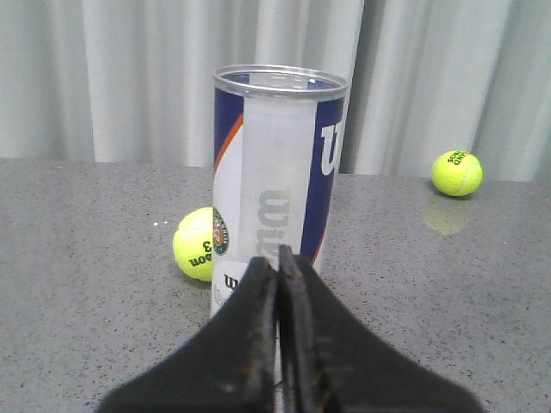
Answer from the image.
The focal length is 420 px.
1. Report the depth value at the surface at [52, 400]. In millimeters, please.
276 mm
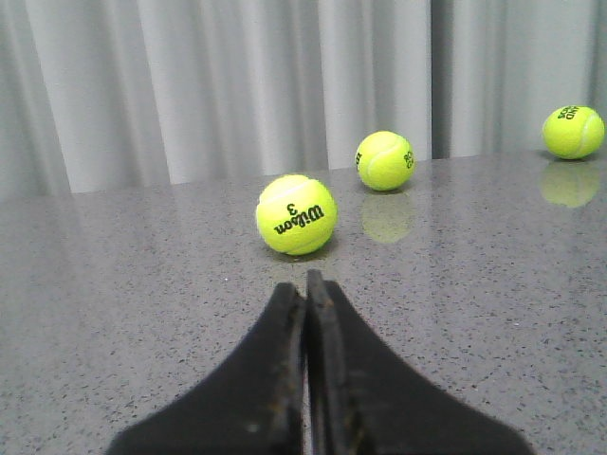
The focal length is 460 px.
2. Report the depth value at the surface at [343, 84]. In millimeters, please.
640 mm
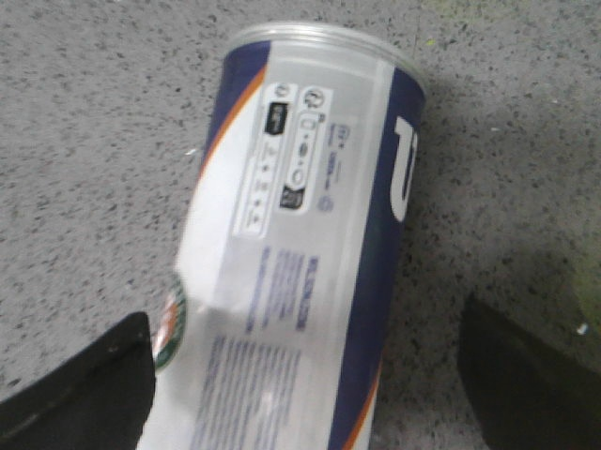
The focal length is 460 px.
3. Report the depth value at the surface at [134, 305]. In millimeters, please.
210 mm
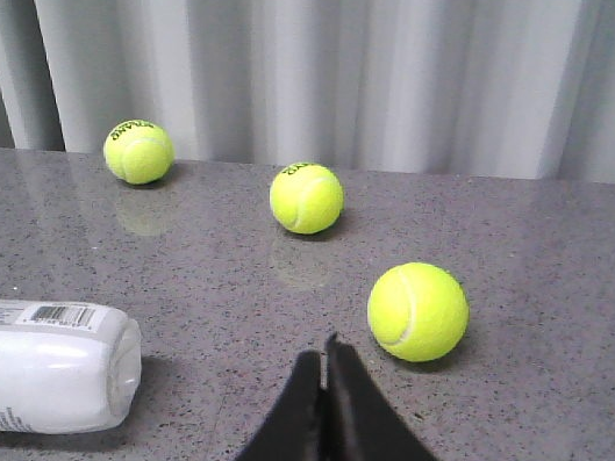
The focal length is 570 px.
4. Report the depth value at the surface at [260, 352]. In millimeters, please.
401 mm
